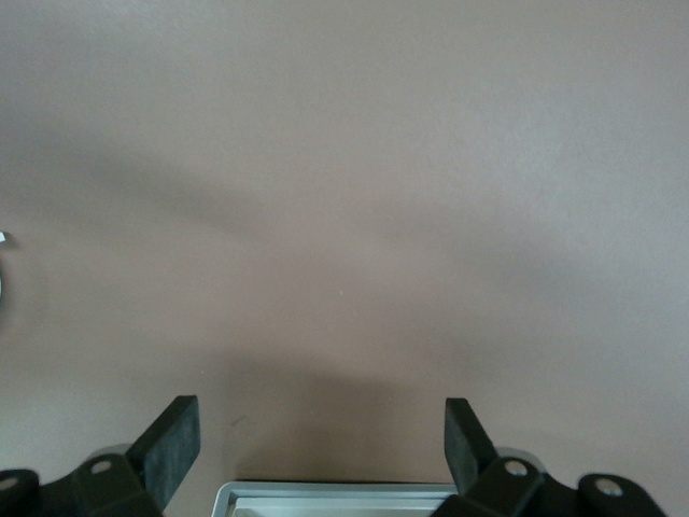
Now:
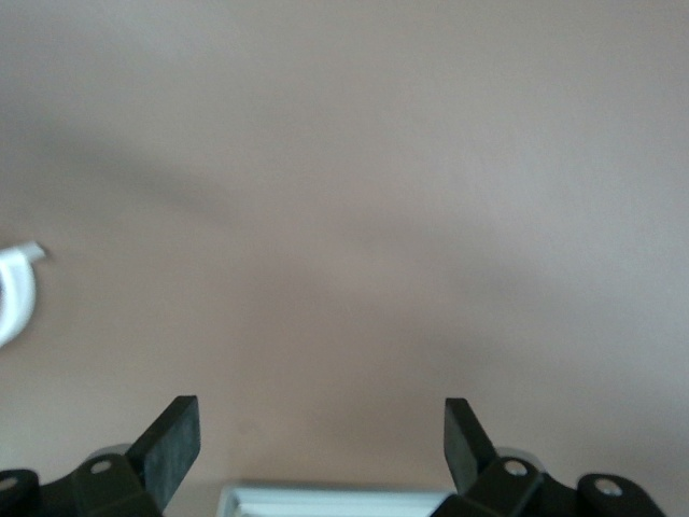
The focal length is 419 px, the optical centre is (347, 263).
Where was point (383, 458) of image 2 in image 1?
[387, 453]
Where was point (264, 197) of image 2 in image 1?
[237, 173]
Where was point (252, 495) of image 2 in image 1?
[248, 494]
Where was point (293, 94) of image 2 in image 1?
[260, 55]
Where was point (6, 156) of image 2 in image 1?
out of view
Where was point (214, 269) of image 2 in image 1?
[190, 255]
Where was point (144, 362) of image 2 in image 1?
[126, 356]
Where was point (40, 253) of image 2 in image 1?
[7, 243]
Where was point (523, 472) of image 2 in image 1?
on the gripper
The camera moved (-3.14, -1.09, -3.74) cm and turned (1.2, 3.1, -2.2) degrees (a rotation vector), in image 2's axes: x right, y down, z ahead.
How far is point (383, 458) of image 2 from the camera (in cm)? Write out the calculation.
In image 1: (387, 453)
Lens distortion: small
Without the rotation = (387, 453) rotated by (-1.2, -3.1, 2.2) degrees = (357, 464)
Shift in x = 357 − 383 = -26 px
Pixels from centre = 357 − 347 = 10 px
Depth = (focal length × move right − pixels from centre × move ahead) / shift = (419 × (-3.14) − 10 × (-3.74)) / (-26) = (-1315.66 − (-37.4)) / (-26) = -1278.26 / (-26) = 49.2 cm
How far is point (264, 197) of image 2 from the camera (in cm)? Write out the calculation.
In image 1: (237, 173)
Lens distortion: small
Without the rotation = (237, 173) rotated by (-1.2, -3.1, 2.2) degrees = (216, 176)
Shift in x = 216 − 264 = -48 px
Pixels from centre = 216 − 347 = -131 px
Depth = (focal length × move right − pixels from centre × move ahead) / shift = (419 × (-3.14) − (-131) × (-3.74)) / (-48) = (-1315.66 − 489.94) / (-48) = -1805.6 / (-48) = 37.6 cm
